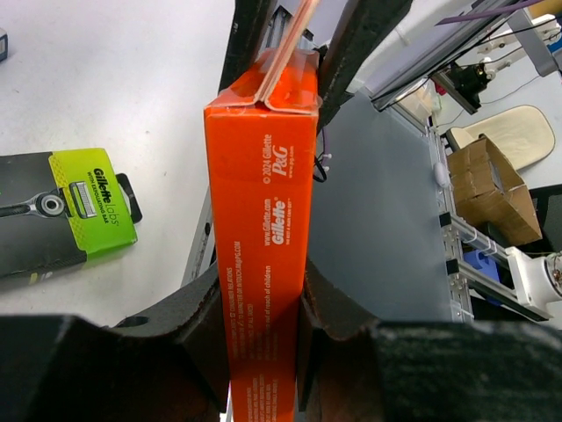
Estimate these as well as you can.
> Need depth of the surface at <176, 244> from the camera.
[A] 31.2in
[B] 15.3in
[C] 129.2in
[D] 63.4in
[B]
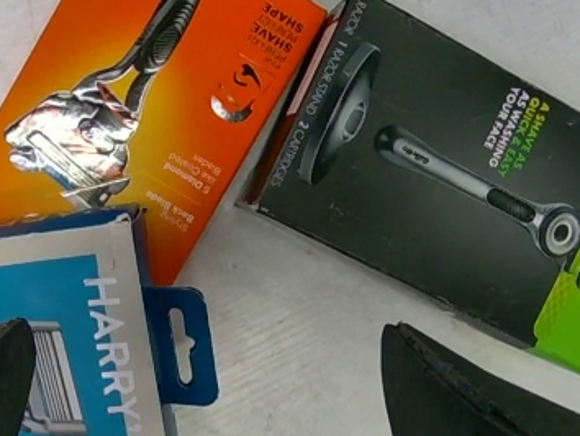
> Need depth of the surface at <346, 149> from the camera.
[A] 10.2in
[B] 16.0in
[A]
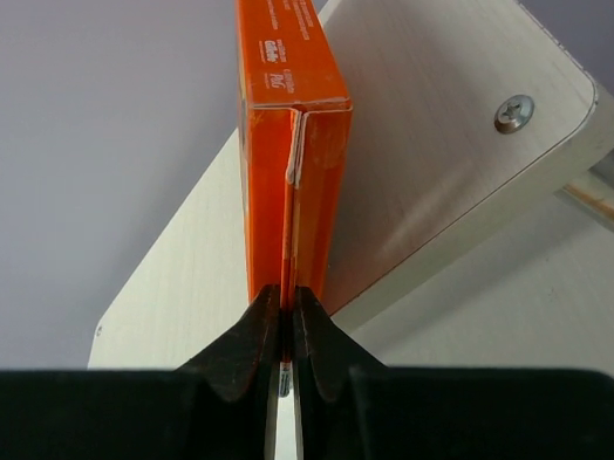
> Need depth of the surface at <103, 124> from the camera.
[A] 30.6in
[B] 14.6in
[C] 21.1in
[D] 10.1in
[B]
